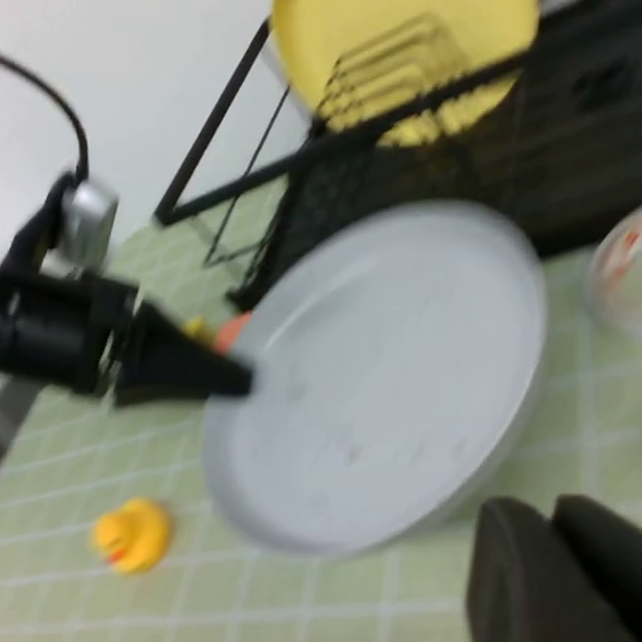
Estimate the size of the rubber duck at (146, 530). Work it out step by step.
True span ≈ 4.7 cm
Endpoints: (104, 555), (169, 517)
Span in the image = √((169 − 104)² + (555 − 517)²) = 75 px
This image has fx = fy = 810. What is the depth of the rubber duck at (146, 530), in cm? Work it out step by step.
Depth = focal length × true span ÷ span in the image = 810 × 4.7 ÷ 75 = 50.8 cm
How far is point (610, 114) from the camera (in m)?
0.495
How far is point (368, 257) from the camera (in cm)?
46.7
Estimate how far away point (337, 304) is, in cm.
47.6
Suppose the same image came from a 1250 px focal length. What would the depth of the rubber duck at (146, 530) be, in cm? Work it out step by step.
Depth = focal length × true span ÷ span in the image = 1250 × 4.7 ÷ 75 = 78.3 cm
